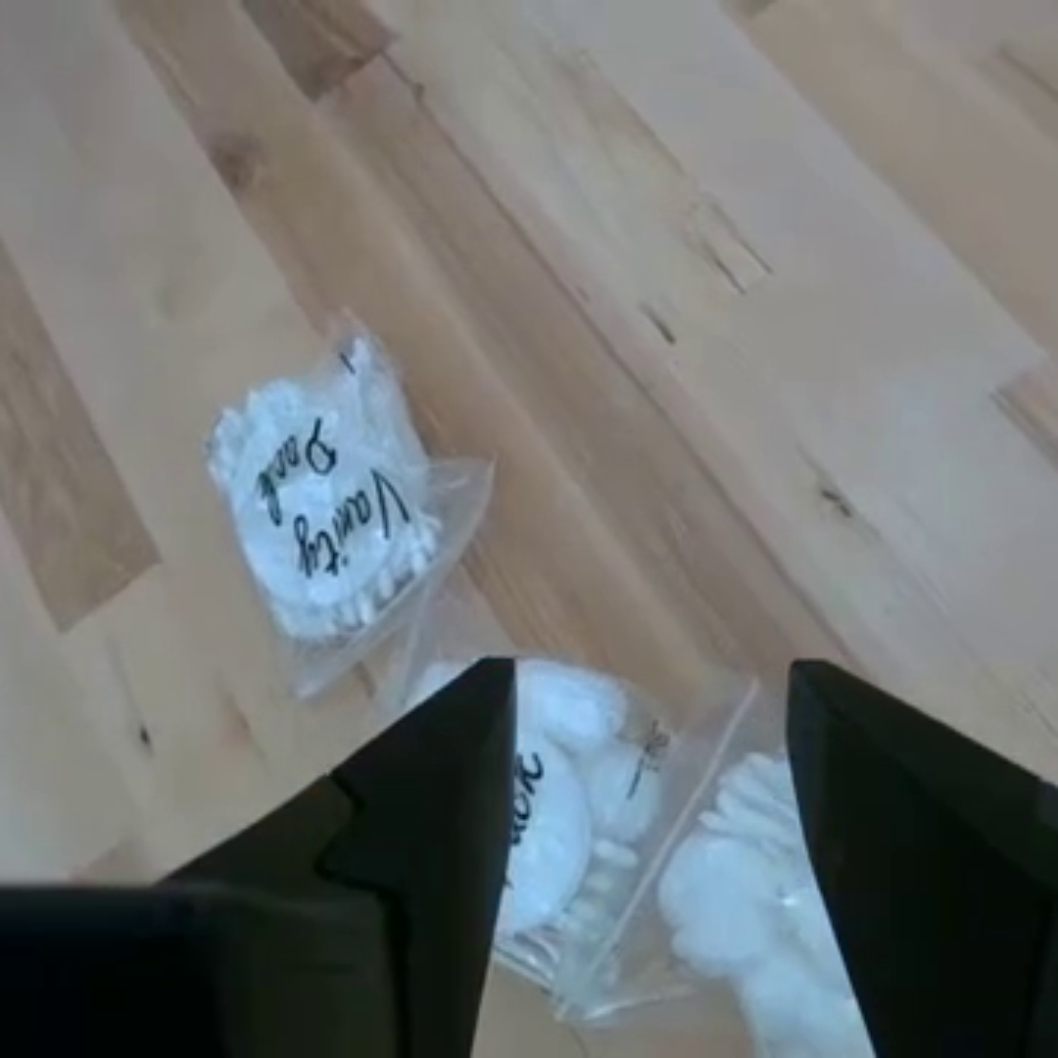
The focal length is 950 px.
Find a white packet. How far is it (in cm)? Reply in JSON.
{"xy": [357, 512], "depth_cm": 27.9}
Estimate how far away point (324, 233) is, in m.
0.338
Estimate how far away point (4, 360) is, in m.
0.360
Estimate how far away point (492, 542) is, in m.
0.299
